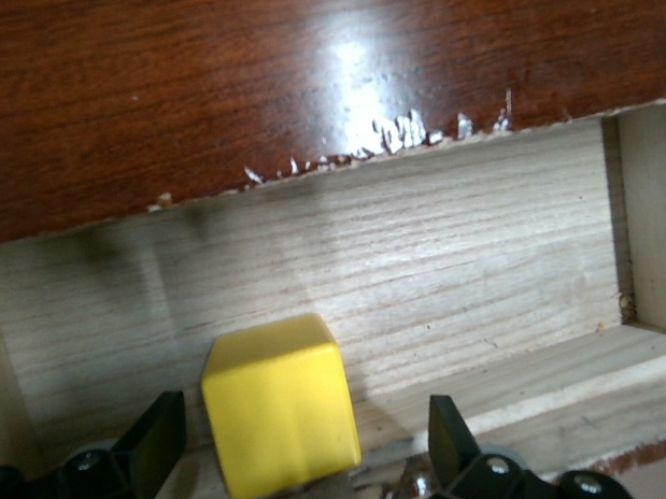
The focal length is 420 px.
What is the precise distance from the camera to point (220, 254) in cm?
19.0

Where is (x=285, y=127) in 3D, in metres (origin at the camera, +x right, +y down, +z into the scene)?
(-0.012, -0.030, 0.104)

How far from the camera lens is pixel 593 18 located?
0.377 ft

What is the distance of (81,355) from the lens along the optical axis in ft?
0.602

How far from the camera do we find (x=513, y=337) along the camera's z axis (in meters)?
0.219

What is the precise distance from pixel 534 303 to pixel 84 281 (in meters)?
0.219

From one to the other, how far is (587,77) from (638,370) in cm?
14.9

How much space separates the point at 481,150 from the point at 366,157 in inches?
4.79

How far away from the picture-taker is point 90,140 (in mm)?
97

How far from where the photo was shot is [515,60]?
4.40 inches

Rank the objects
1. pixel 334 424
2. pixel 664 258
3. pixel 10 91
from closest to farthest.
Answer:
pixel 10 91 → pixel 334 424 → pixel 664 258

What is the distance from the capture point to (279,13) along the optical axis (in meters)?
0.101

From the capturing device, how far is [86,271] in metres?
0.181

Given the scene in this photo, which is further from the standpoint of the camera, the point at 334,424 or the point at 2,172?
the point at 334,424

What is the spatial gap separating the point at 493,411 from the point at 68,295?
0.192 metres

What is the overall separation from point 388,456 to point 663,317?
0.167 m

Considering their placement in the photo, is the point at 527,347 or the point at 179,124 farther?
the point at 527,347

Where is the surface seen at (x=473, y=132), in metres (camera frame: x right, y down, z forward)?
(0.038, -0.031, 0.111)

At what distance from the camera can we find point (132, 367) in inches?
7.39

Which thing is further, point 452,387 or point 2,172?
point 452,387

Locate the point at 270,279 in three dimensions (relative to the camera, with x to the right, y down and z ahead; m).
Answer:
(-0.029, 0.014, 0.195)

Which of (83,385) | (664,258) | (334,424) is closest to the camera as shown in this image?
(334,424)

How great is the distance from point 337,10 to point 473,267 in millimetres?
146
